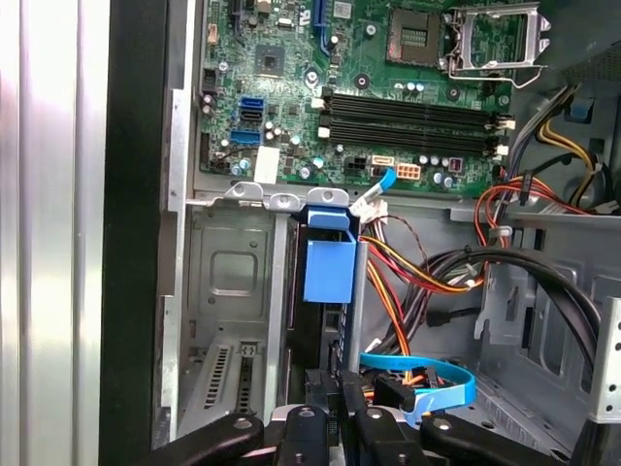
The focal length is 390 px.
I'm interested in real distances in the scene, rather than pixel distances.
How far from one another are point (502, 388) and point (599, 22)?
0.264m

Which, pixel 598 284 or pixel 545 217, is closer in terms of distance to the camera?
pixel 598 284

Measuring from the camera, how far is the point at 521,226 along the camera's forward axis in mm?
287

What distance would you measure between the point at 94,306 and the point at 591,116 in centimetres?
44.6

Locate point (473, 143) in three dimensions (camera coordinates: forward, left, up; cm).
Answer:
(30.3, -13.0, 7.5)

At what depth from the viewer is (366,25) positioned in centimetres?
29.1

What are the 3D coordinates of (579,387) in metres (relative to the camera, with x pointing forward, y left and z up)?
(0.228, -0.162, -0.090)

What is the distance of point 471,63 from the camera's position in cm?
29.4

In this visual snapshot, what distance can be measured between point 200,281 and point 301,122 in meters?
0.147

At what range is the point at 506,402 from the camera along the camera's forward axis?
10.98 inches

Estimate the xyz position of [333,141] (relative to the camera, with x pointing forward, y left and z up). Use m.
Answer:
(0.289, -0.017, 0.073)

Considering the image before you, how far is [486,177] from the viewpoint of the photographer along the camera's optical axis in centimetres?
31.3

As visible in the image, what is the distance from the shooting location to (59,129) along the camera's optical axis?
0.949 ft

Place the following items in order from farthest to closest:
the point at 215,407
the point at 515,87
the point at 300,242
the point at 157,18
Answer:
the point at 515,87 → the point at 215,407 → the point at 300,242 → the point at 157,18

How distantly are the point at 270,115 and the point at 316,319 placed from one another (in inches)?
7.02

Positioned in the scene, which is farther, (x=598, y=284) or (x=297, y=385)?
(x=598, y=284)

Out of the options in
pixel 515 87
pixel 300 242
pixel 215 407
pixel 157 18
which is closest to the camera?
pixel 157 18

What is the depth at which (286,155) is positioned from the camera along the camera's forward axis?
0.291 metres

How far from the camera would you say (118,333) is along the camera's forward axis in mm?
138

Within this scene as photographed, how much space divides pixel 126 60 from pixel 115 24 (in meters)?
0.012

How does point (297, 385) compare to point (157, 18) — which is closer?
point (157, 18)

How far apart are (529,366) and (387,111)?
0.215 m

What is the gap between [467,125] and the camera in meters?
0.300
